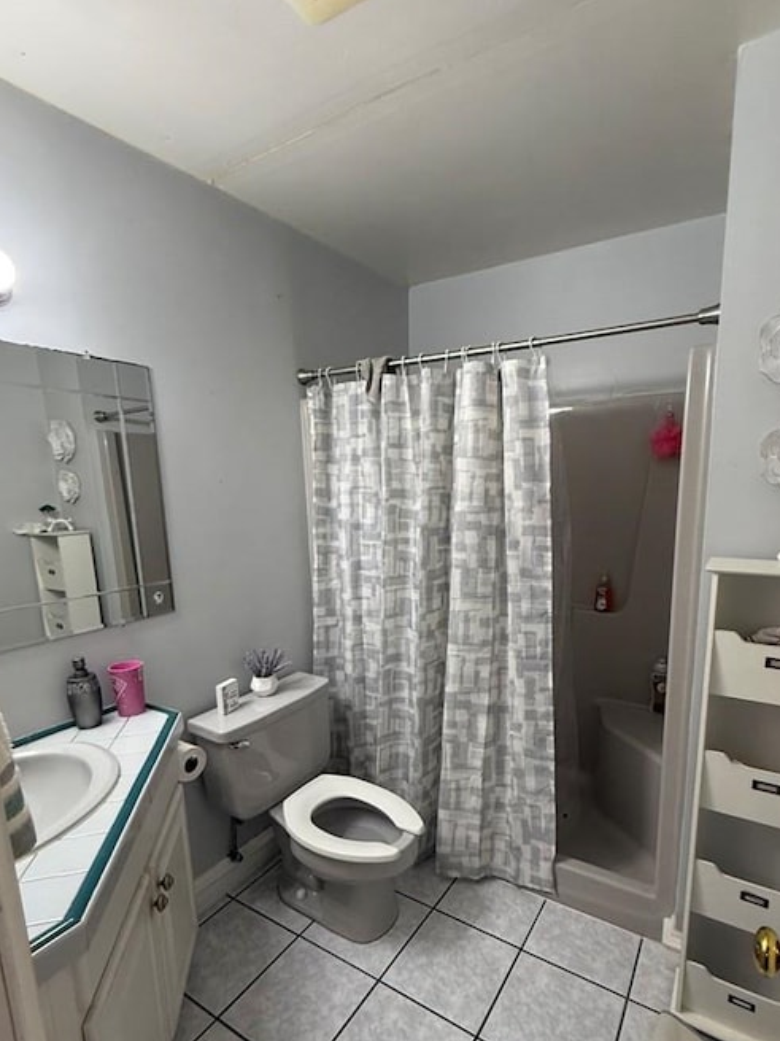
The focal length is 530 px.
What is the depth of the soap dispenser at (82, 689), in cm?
141.7
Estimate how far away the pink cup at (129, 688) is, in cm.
149.0
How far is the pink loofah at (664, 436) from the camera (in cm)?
217.2
